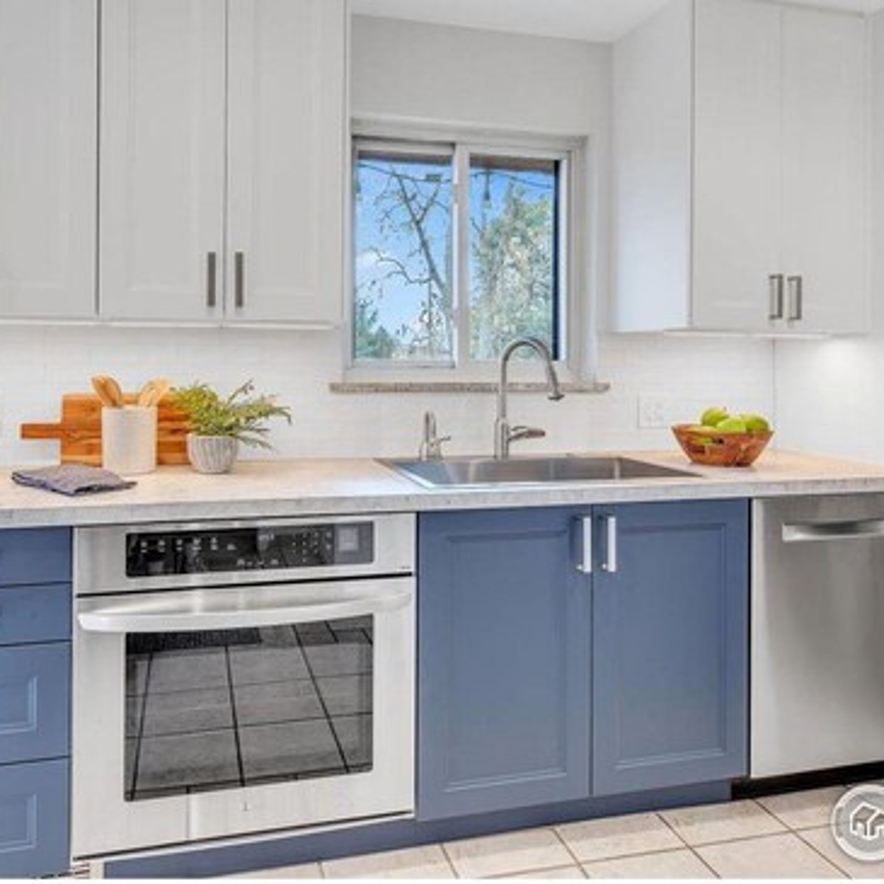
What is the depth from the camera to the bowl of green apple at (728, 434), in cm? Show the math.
Edges: (671, 430), (773, 435)
Physical span parallel to the image plane ~ 30.2 cm
Span in the image = sqrt((773 - 671)**2 + (435 - 430)**2) = 102 px
Focal length ~ 840 px
Depth = focal length * physical span / span in the image = 840 * 30.2 / 102 = 248.7 cm
